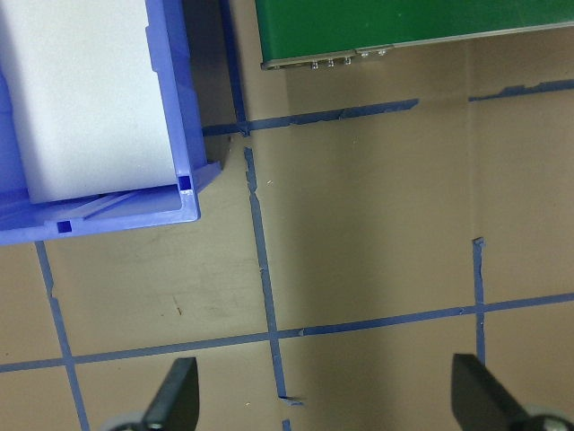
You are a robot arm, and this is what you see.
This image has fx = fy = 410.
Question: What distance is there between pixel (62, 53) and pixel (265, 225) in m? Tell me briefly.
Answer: The 3D distance between pixel (62, 53) and pixel (265, 225) comes to 0.255m.

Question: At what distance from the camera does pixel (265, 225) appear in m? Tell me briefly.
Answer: Pixel (265, 225) is at a depth of 0.452m.

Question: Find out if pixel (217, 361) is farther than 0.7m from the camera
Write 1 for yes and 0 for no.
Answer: 0

